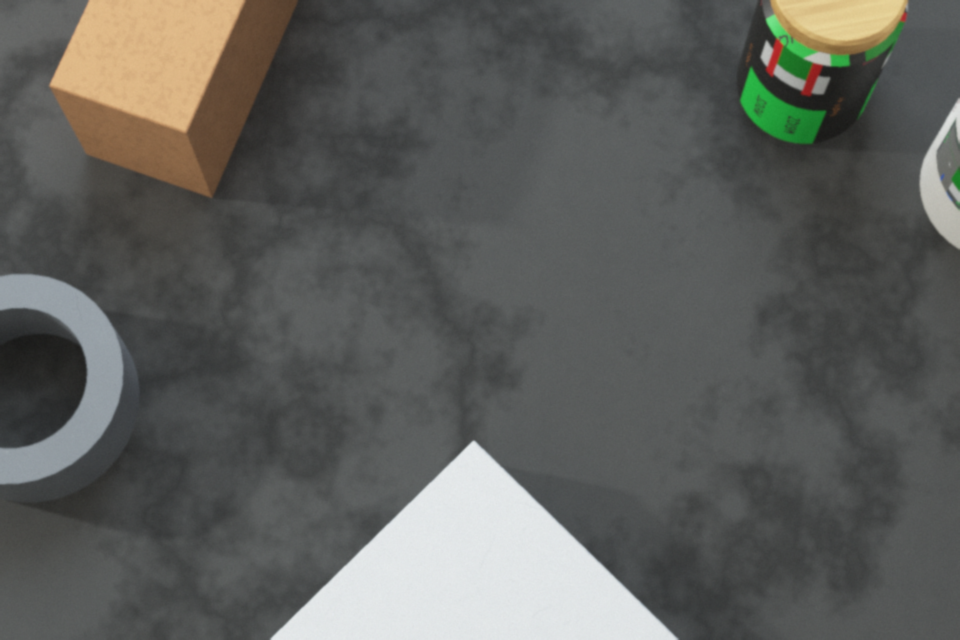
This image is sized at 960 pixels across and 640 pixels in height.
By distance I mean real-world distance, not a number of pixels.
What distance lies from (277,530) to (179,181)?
20.4cm

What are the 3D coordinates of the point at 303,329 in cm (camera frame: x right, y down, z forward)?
(-9.7, 0.5, 103.2)

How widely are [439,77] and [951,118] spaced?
0.287 m

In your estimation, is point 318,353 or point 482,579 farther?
point 318,353

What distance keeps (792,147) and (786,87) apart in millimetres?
71

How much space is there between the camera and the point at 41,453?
0.963 metres

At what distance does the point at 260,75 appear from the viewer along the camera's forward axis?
1066mm

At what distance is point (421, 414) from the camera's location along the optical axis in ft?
3.340

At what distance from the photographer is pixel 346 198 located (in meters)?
1.055

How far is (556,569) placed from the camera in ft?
3.105

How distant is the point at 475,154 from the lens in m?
1.062

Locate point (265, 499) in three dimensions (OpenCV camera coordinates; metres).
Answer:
(-0.115, 0.096, 1.005)

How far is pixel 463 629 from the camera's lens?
0.938m

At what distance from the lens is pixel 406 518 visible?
0.954 metres

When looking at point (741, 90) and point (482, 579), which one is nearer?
point (482, 579)

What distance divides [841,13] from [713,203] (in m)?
0.149

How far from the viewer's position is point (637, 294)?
103.7cm

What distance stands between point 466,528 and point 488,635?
0.181 ft

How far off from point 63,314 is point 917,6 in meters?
0.515

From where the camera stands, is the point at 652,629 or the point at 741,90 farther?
the point at 741,90

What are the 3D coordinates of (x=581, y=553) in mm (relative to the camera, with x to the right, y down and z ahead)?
(51, 118, 949)
